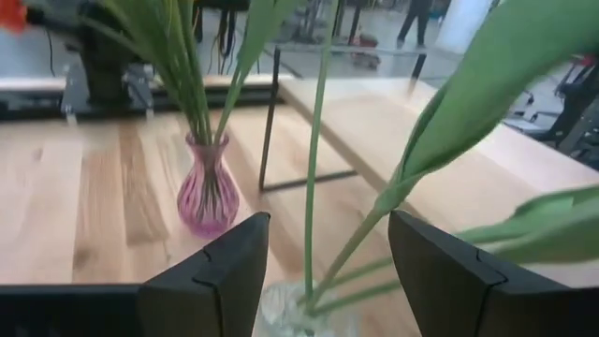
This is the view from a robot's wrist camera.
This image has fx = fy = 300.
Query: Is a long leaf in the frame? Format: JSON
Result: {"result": true}
